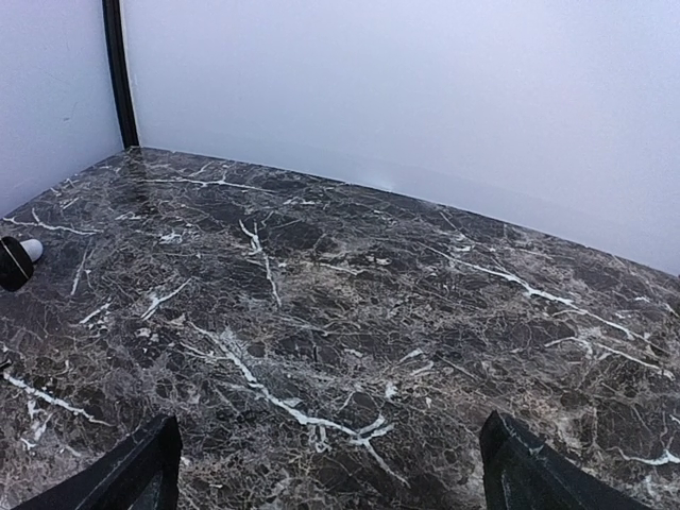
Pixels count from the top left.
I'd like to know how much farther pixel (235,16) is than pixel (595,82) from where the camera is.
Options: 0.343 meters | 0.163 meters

0.163 meters

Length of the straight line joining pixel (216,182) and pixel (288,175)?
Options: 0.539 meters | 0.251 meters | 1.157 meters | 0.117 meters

0.117 meters

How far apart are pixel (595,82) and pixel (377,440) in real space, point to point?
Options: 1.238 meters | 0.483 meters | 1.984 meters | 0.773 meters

0.483 meters

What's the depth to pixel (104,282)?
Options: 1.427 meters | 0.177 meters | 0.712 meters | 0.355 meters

0.355 meters

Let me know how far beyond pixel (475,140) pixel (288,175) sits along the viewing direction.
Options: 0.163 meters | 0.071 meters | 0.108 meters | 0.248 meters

0.108 meters

